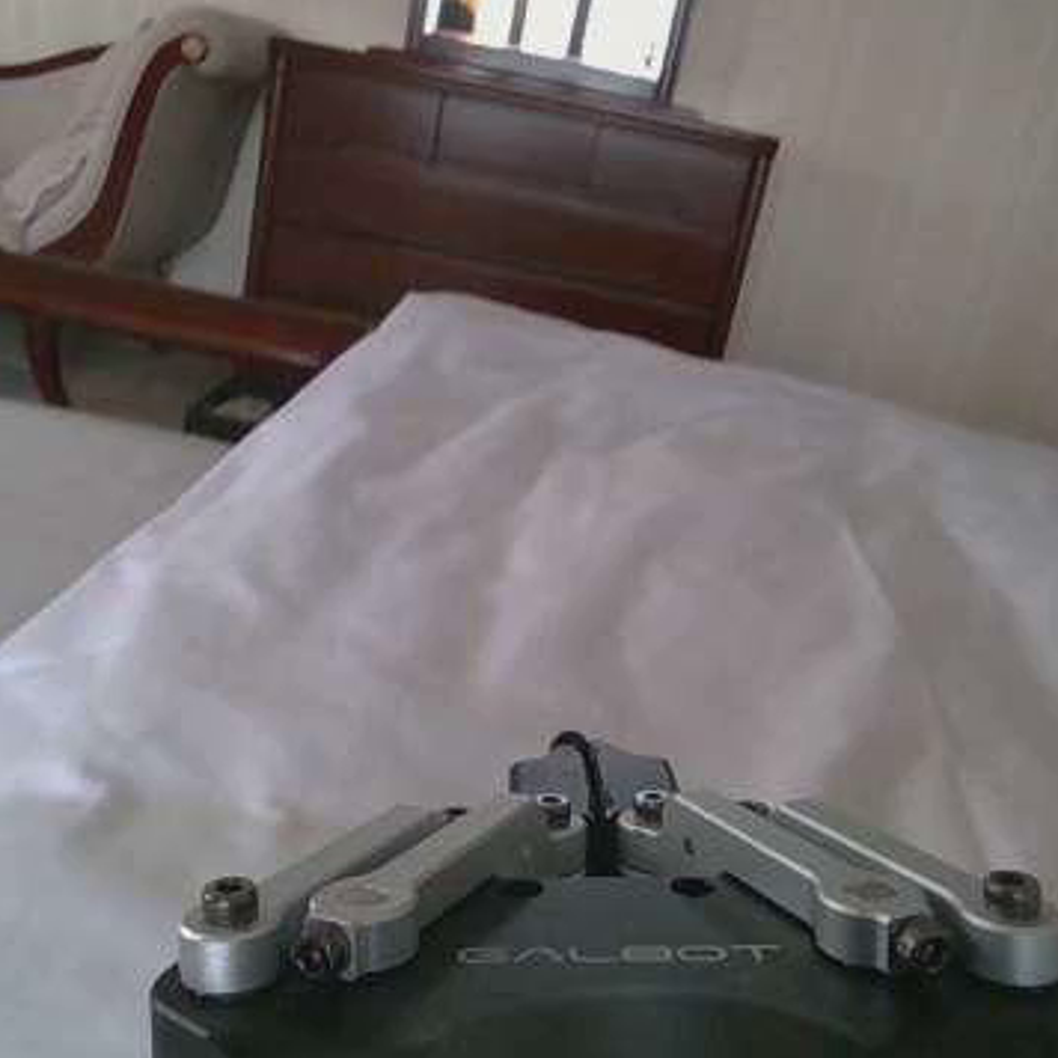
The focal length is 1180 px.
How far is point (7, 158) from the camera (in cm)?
302.6
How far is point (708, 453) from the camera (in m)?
0.899
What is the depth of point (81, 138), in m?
2.581
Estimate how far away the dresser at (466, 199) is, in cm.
271.8
